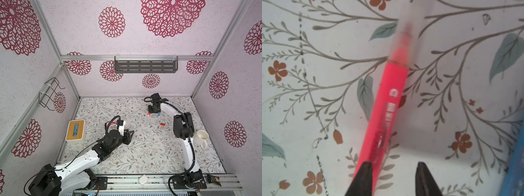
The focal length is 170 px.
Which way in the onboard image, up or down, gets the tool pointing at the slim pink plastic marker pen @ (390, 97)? up
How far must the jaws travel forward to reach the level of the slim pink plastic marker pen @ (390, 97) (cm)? 3
